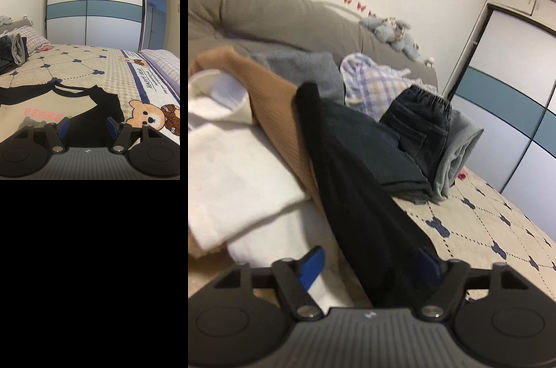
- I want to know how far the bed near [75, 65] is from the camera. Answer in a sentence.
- As far as I can tell, the bed near [75, 65] is 22.8 inches from the camera.
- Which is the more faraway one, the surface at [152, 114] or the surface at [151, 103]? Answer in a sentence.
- Of the surface at [152, 114] and the surface at [151, 103], the one with the larger depth is the surface at [151, 103].
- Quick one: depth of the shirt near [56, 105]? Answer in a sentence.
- The distance from the camera to the shirt near [56, 105] is 10.8 inches.
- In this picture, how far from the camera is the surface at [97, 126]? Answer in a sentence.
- The distance between the camera and the surface at [97, 126] comes out to 8.6 inches.
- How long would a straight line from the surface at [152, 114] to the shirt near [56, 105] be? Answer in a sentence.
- The 3D distance between the surface at [152, 114] and the shirt near [56, 105] comes to 11.1 inches.
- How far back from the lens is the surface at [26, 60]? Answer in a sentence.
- The surface at [26, 60] lies at roughly 25.3 inches from the camera.
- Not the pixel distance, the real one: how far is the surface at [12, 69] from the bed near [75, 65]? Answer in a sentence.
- The segment joining the surface at [12, 69] and the bed near [75, 65] has a length of 16.8 inches.
